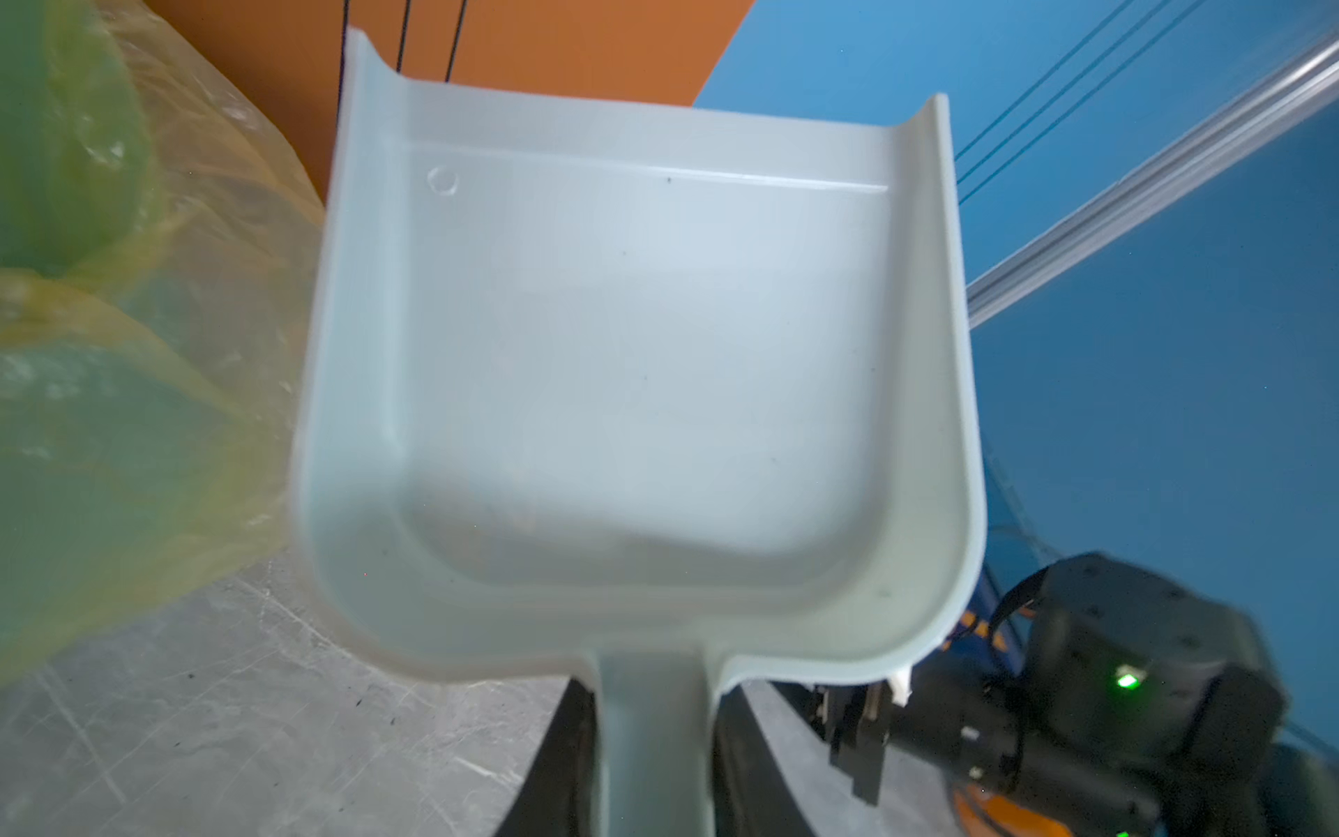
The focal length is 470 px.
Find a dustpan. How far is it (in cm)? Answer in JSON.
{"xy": [639, 451], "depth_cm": 10.9}
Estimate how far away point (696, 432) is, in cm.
11.0
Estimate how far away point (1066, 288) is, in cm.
67.5
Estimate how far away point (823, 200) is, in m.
0.116
